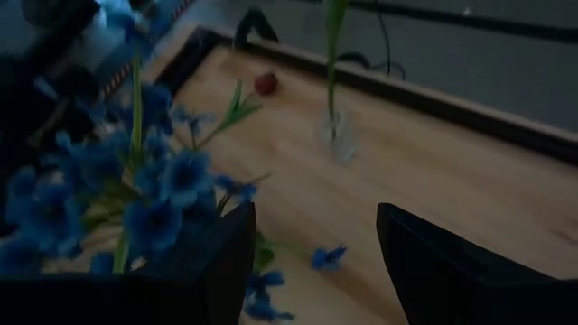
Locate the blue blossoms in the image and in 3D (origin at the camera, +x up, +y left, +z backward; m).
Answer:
(152, 222), at (-0.035, 0.084, -0.177)

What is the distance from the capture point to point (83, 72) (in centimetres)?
42.9

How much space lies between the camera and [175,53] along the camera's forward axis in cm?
73.2

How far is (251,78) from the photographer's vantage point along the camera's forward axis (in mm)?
607

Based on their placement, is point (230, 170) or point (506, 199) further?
point (230, 170)

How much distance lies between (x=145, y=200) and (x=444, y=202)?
1.125 feet

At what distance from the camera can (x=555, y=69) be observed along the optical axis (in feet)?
3.99

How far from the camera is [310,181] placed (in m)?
0.46

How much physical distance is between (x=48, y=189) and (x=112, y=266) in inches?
2.53

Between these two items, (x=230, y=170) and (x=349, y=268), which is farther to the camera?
(x=230, y=170)

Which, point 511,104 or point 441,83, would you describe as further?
point 441,83

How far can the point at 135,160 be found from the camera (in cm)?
20.5

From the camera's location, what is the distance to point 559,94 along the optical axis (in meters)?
1.17

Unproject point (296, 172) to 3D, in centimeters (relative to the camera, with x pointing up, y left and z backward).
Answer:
(-1.4, -0.9, -47.1)

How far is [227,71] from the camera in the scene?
0.65 metres

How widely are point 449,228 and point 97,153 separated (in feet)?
1.21

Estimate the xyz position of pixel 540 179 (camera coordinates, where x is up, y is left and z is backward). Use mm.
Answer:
(-18, -293, -343)

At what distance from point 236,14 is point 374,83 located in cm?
214.4
